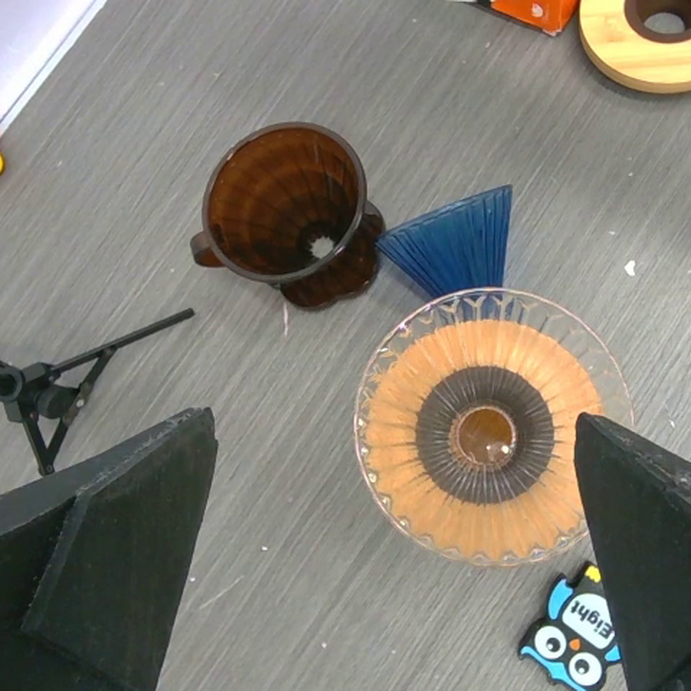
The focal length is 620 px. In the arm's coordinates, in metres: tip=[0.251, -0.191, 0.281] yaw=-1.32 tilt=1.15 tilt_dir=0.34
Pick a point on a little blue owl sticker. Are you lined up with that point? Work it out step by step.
Little blue owl sticker: pixel (570, 644)
Where the gripper would land if lowered vertically: (453, 463)
Gap right in the image ≈ 0.047 m
Gap up in the image ≈ -0.093 m
Image right, in the arm's axes = (cos(yaw), sin(yaw)) = (cos(-1.32), sin(-1.32)) = (0.248, -0.969)
Image up, in the arm's axes = (-sin(yaw), cos(yaw)) = (0.969, 0.248)
Move = gap right × image right + gap up × image up = 0.047 × (0.248, -0.969) + (-0.093) × (0.969, 0.248) = (-0.078, -0.069) m
Goal = tip + move = (0.251, -0.191) + (-0.078, -0.069) = (0.173, -0.260) m
Length of the move = √((-0.078)² + (-0.069)²) = 0.104 m
Lined up (within 0.02 m)? 0.104 ≥ 0.02, so no
